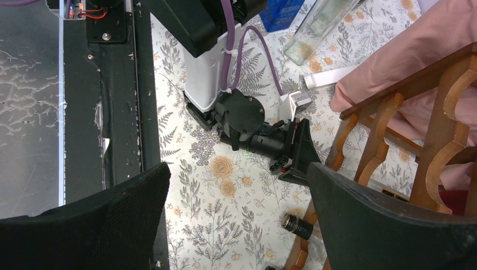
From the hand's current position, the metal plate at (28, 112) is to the left.
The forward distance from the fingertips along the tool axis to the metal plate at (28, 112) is 213 millimeters.
